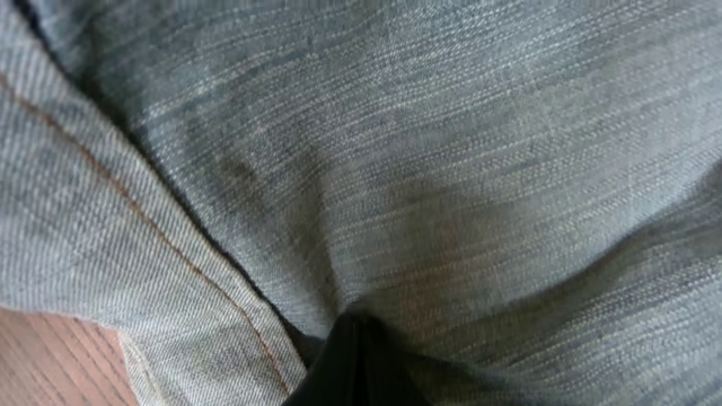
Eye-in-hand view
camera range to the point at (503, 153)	0.09 m
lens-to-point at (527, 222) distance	0.09 m
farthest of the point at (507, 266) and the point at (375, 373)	the point at (507, 266)
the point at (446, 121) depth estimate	0.08 m
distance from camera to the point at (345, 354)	0.07 m
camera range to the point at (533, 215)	0.09 m
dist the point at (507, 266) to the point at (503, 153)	0.03 m
